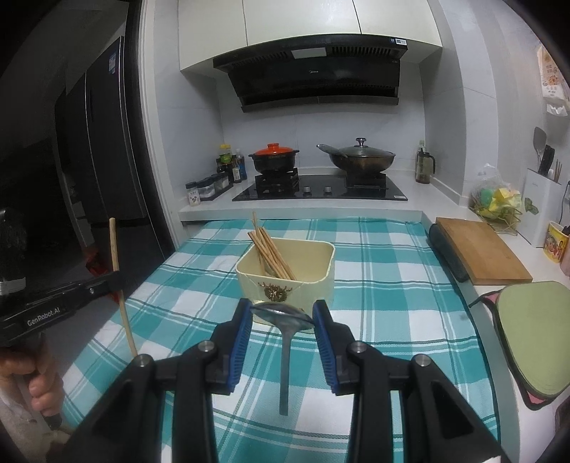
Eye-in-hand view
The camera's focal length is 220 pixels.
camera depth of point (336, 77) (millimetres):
819
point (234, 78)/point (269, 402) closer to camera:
point (269, 402)
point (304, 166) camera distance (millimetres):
1264
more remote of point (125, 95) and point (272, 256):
point (125, 95)
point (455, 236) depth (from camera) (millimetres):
444
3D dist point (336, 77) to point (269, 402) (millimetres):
1234
